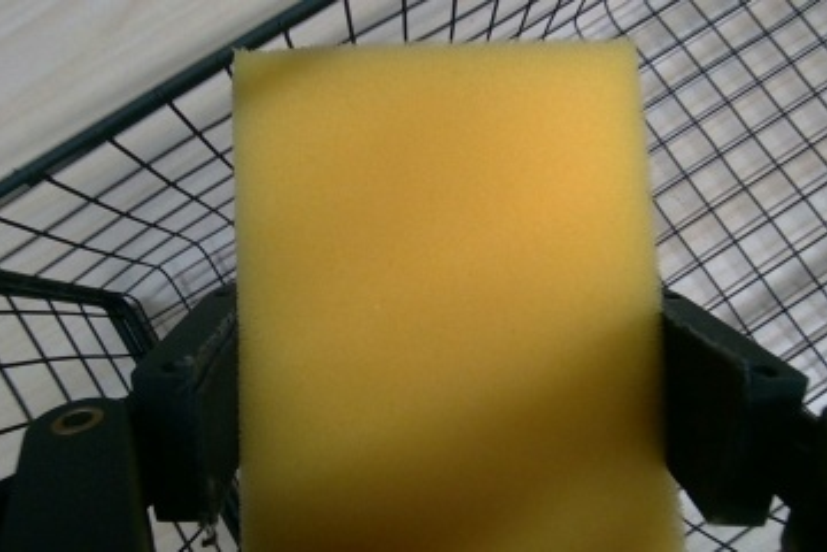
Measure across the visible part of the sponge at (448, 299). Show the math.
True size ≈ 6.6 cm
Edges: (240, 303), (660, 295)
Size in the image = √((660 - 240)² + (303 - 295)²) = 420 px
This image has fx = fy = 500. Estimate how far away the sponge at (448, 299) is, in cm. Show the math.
Distance from the camera = focal length × true size / size in the image = 500 × 6.6 / 420 = 7.9 cm
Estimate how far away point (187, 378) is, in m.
0.06
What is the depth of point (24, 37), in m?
0.17
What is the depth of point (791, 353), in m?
0.15
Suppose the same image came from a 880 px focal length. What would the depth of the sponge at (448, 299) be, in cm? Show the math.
Distance from the camera = focal length × true size / size in the image = 880 × 6.6 / 420 = 13.8 cm
